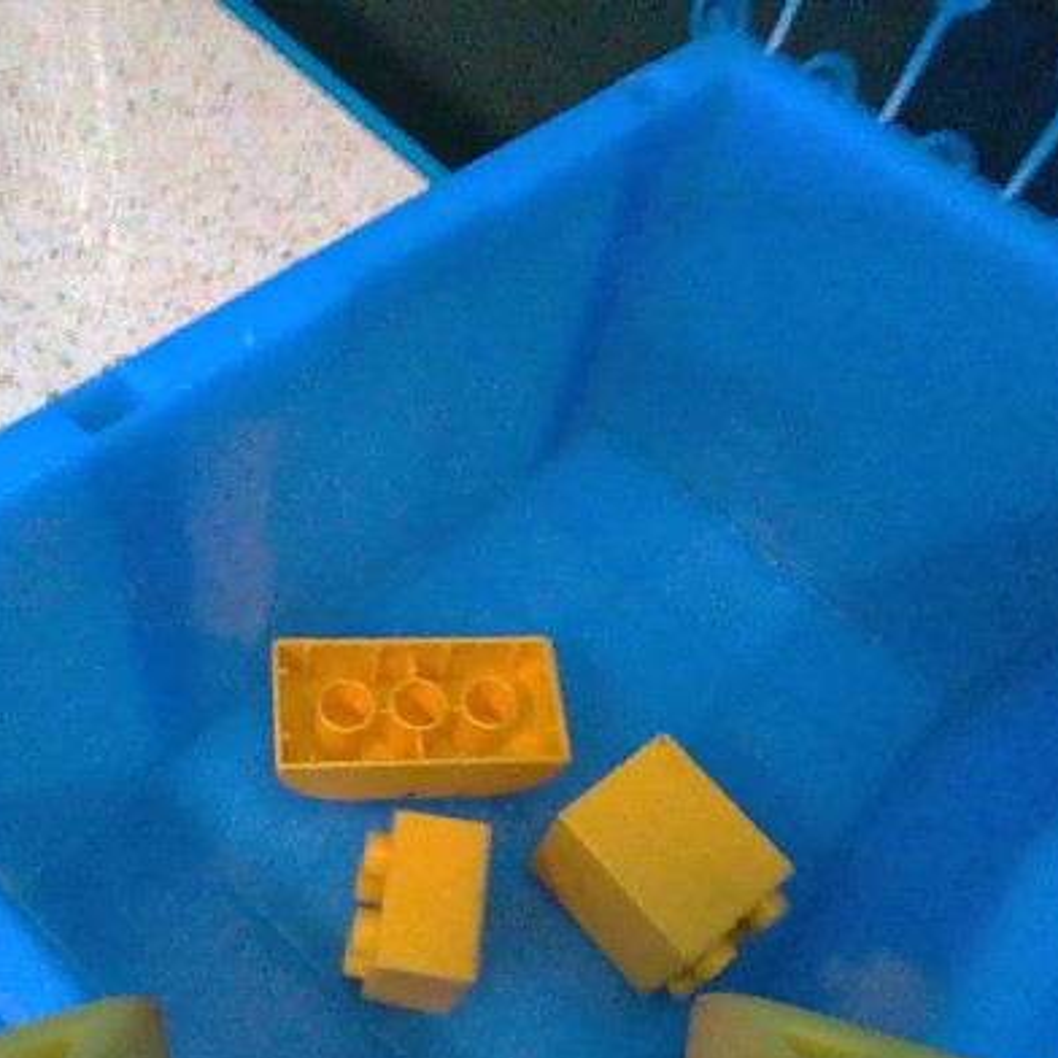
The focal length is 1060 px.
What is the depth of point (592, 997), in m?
0.229
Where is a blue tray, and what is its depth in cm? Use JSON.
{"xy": [873, 492], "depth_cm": 25.7}
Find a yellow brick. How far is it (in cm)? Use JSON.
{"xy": [662, 870], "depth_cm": 21.6}
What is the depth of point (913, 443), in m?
0.241
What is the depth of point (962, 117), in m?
0.253
